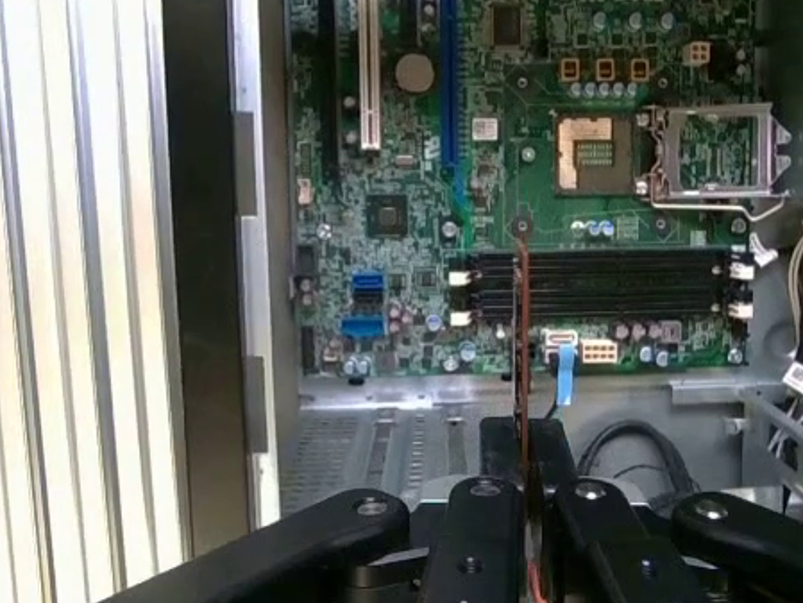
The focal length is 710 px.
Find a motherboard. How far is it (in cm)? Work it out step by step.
Location: (503, 92)
Endpoints: (296, 139), (770, 125)
Size in pixels = √((770 - 296)² + (139 - 125)²) = 474 px
Real size ≈ 24.2 cm
Distance = focal length · real size / size in pixels = 710 · 24.2 / 474 = 36.2 cm
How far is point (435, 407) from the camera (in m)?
0.394
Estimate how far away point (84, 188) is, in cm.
37.9
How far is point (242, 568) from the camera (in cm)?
9.3
